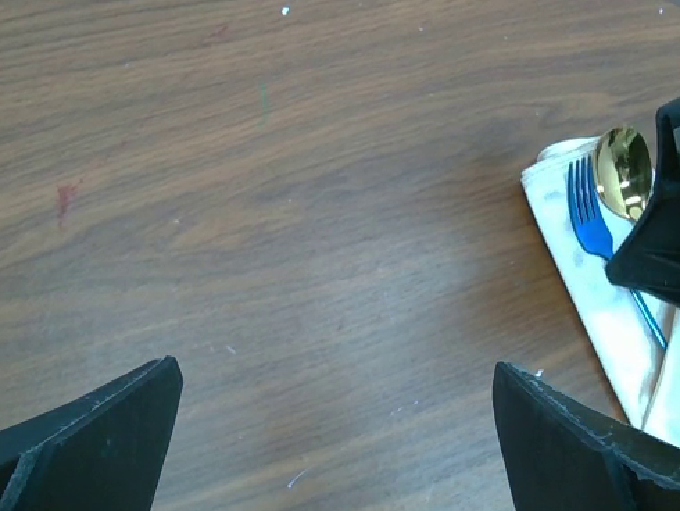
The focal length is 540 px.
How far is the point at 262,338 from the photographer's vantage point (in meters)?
0.295

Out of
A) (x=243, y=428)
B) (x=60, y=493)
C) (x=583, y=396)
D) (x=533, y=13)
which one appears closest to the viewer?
(x=60, y=493)

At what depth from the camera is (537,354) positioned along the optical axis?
1.005 ft

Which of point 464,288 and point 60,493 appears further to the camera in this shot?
point 464,288

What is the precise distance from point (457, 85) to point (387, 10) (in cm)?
6.8

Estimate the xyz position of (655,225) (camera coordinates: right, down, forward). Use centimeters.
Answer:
(15.1, -1.4, 25.1)

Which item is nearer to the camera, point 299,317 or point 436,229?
point 299,317

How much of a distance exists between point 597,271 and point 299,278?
0.571 feet

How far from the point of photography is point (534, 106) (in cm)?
35.1

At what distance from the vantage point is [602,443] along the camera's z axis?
86mm

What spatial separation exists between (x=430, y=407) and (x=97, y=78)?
0.271 m

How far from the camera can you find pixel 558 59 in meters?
0.363

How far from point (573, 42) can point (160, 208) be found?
29.3 cm

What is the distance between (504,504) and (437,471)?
0.041 metres

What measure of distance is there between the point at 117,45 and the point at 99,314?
164mm

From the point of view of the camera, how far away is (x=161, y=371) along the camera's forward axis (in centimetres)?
13.5

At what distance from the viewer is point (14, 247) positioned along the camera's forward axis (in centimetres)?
29.7

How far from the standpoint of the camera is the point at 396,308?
30.6 centimetres

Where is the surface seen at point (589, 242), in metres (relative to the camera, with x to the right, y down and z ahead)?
(0.146, -0.008, 0.312)

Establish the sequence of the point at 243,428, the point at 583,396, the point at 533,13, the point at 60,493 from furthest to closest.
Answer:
1. the point at 533,13
2. the point at 583,396
3. the point at 243,428
4. the point at 60,493

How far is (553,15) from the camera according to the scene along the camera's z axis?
0.372 meters

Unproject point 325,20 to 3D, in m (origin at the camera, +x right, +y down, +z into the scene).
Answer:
(-0.009, -0.150, 0.354)
